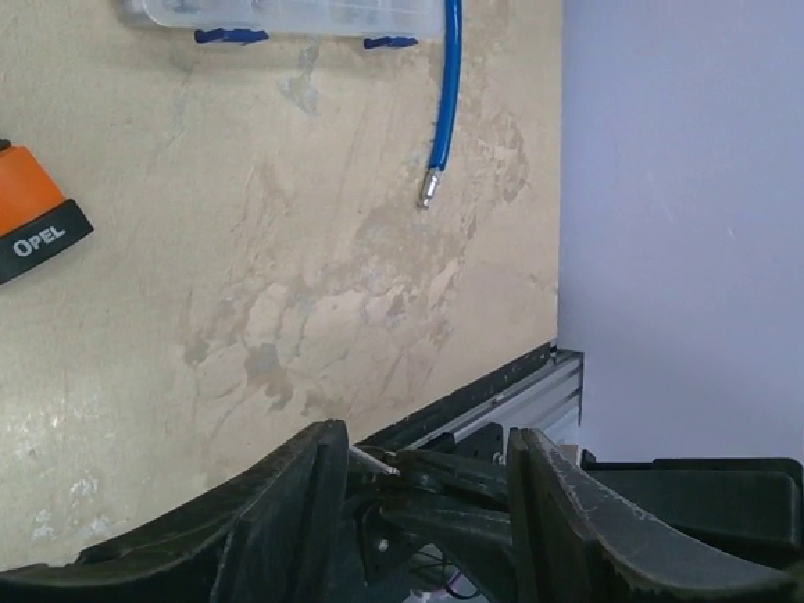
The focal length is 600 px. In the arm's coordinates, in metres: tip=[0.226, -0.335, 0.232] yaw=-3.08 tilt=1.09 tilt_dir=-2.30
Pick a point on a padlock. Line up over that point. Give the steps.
Padlock: at (0, 207)
Where the gripper would land: (50, 341)
Error right in the picture ≈ -0.022 m
Error up in the picture ≈ 0.059 m
Picture right, in the arm's axes = (cos(yaw), sin(yaw)) = (cos(-3.08), sin(-3.08)) = (-0.998, -0.062)
Picture up, in the arm's axes = (-sin(yaw), cos(yaw)) = (0.062, -0.998)
Move = error right * picture right + error up * picture up = -0.022 * (-0.998, -0.062) + 0.059 * (0.062, -0.998) = (0.026, -0.058) m
Target = tip + move = (0.226, -0.335) + (0.026, -0.058) = (0.252, -0.393) m
Length of the move = sqrt(0.026^2 + (-0.058)^2) = 0.064 m
Lined up before moving (within 0.02 m)? 0.064 >= 0.02, so no
